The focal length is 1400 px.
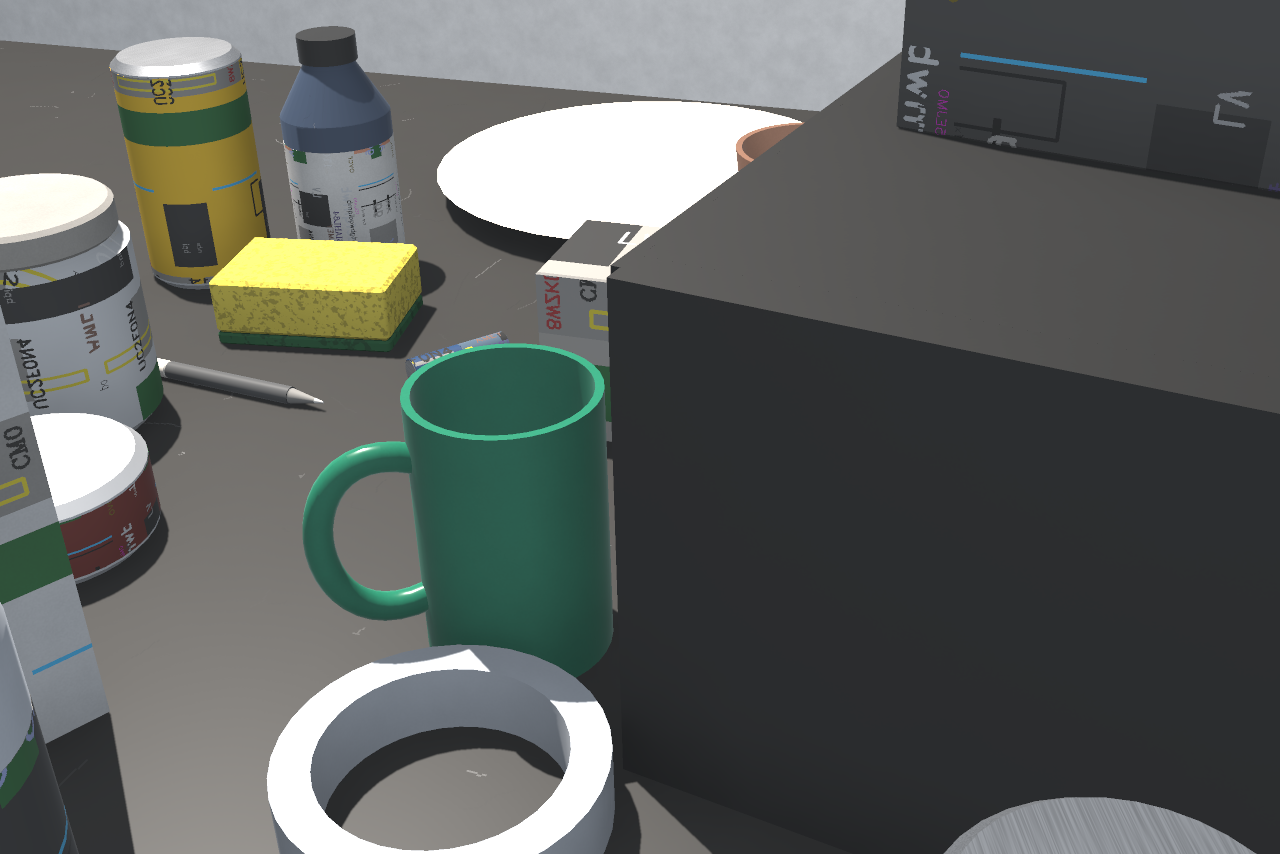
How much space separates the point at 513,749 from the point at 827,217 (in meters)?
0.20

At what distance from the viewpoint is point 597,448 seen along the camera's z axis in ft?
1.47

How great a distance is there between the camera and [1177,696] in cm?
33.2

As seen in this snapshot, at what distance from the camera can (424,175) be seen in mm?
917

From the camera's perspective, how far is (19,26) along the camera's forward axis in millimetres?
4446

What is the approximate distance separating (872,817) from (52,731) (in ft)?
0.86

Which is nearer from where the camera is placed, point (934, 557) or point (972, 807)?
point (934, 557)

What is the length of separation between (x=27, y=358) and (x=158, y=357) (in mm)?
115

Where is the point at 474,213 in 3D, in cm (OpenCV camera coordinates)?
(-9.5, -12.3, 81.0)

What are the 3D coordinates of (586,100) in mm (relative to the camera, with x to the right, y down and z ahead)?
(-40, -245, 1054)

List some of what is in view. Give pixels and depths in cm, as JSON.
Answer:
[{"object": "plate", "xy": [598, 164], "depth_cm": 91.7}]

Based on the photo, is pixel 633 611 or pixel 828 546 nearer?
pixel 828 546

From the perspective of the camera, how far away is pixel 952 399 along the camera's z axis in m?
0.33

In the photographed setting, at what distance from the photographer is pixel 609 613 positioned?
0.49 meters

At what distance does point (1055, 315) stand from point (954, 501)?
50 millimetres

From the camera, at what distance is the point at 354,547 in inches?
21.59

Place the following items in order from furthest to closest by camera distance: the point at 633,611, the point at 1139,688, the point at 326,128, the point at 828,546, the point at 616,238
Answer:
the point at 326,128, the point at 616,238, the point at 633,611, the point at 828,546, the point at 1139,688

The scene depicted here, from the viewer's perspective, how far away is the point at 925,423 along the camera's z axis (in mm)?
331
